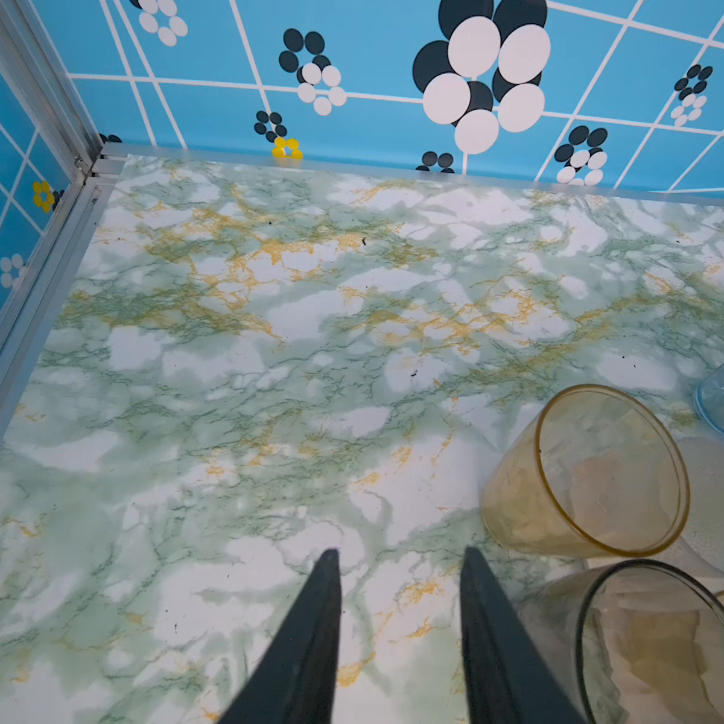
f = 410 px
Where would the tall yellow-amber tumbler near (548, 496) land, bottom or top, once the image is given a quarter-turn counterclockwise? top
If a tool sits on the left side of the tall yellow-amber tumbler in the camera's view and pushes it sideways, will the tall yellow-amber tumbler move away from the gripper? yes
